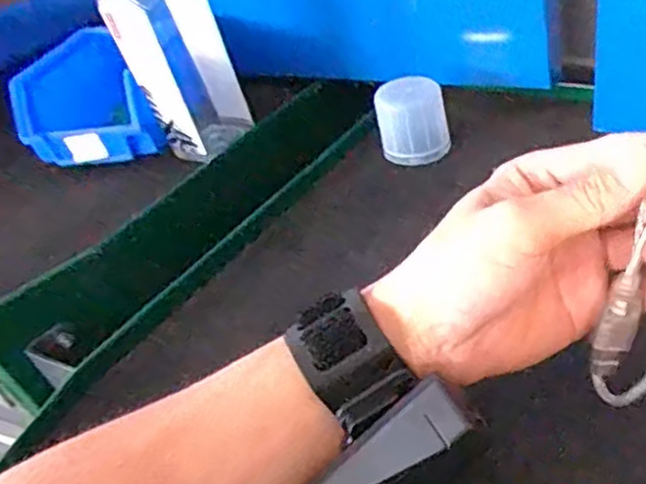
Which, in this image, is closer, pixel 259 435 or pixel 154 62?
pixel 259 435

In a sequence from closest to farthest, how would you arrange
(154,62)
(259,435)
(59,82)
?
(259,435), (154,62), (59,82)

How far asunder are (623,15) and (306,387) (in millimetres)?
357

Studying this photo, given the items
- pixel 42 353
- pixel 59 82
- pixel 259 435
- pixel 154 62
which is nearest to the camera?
pixel 259 435

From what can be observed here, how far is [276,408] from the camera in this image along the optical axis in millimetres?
264

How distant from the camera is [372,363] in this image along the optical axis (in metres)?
0.26

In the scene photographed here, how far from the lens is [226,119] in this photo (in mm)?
633

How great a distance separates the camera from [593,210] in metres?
0.24

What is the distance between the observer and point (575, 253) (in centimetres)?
27.3

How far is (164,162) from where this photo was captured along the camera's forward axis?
2.059 ft

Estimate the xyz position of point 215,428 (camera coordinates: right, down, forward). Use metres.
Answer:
(-0.039, 0.071, 0.263)

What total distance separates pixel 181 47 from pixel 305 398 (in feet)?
1.41

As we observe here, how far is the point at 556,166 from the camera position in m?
0.26

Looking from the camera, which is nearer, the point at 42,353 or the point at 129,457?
the point at 129,457

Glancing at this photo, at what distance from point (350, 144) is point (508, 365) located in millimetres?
294

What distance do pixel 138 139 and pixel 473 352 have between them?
419 mm

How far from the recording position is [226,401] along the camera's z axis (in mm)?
269

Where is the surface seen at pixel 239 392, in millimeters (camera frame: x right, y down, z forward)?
(-30, 59, 269)

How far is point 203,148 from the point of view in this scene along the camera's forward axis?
588 mm

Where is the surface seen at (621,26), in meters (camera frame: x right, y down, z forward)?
(0.210, -0.152, 0.459)

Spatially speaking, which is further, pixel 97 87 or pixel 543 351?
pixel 97 87

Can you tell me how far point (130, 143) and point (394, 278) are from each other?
0.40m

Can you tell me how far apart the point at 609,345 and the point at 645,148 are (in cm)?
8.5
